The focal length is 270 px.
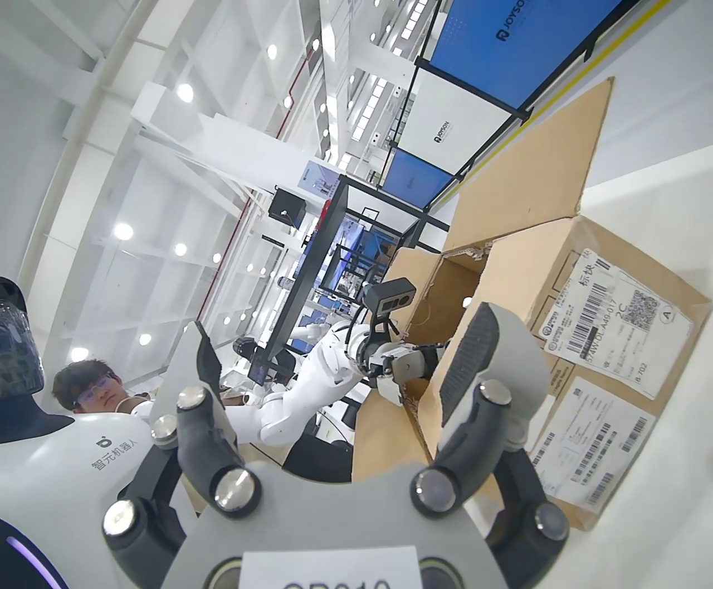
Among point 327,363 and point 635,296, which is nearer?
point 635,296

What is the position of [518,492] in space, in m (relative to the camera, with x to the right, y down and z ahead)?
(0.047, 0.056, 0.073)

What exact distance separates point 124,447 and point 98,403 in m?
0.956

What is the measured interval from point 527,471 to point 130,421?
1.951 ft

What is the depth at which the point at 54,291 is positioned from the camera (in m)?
3.328

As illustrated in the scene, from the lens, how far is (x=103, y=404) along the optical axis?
1.040 metres

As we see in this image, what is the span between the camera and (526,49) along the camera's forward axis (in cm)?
194.5

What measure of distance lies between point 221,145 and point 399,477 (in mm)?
4458

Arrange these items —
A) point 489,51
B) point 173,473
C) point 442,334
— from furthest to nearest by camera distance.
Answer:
point 489,51
point 442,334
point 173,473

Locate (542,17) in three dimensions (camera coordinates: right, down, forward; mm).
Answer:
(1344, -1926, 1667)

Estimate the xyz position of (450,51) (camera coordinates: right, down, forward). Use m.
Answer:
(0.884, -2.135, 2.263)

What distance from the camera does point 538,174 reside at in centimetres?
25.8

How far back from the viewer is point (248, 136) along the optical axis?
3544mm

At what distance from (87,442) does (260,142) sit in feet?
12.961

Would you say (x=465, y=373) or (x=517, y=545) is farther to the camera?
(x=465, y=373)

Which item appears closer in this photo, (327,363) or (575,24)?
(327,363)

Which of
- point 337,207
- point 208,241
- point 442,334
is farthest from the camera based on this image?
point 208,241

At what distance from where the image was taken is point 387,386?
1.170 feet

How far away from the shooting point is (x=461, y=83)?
2.470 metres

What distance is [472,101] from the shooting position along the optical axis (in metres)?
2.609

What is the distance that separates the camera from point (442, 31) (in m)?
2.114

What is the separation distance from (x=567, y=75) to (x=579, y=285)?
114.53 inches

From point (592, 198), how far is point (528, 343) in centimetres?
48.3
